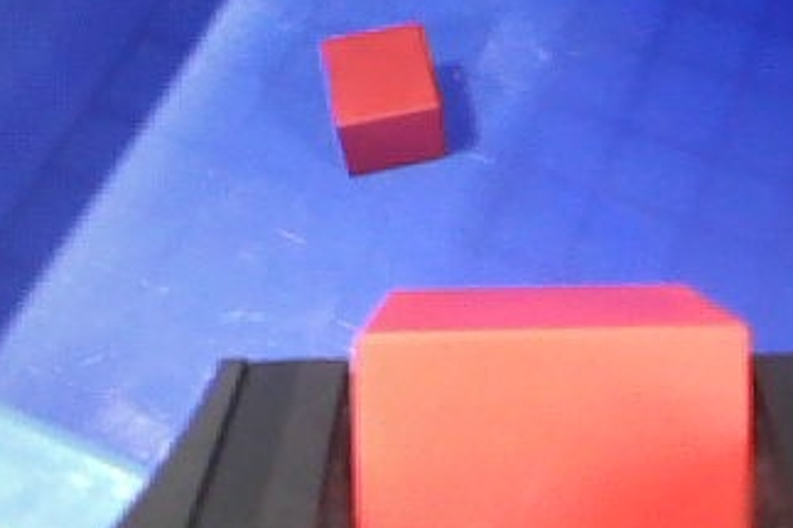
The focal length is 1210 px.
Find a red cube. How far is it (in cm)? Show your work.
Pixel: (386, 106)
Opposite edges: (373, 32), (397, 165)
Apparent span = √((397 − 373)² + (165 − 32)²) = 135 px
Real span ≈ 4.6 cm
Distance from the camera = focal length × real span / apparent span = 1210 × 4.6 / 135 = 41.2 cm
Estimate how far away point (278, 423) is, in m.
0.102
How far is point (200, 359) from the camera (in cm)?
38.2
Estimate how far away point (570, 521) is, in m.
0.104
